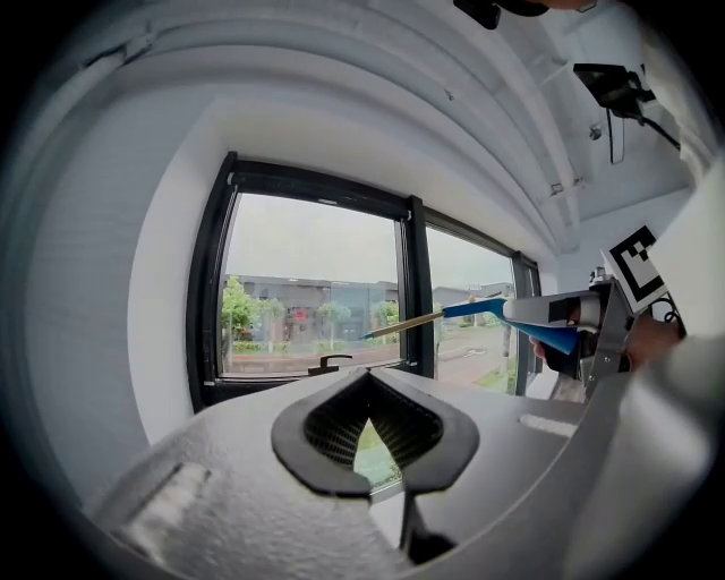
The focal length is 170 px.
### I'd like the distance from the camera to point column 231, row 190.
About 505 mm from the camera.

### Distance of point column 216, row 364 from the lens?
Around 448 mm.

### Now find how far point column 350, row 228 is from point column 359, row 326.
I'd say 476 mm.

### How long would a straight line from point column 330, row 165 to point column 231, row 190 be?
It's about 420 mm.

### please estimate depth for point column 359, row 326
That's 775 mm.

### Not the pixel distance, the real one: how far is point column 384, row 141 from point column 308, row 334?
Estimated: 824 mm.

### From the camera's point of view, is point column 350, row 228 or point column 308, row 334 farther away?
Point column 350, row 228, it's more distant.

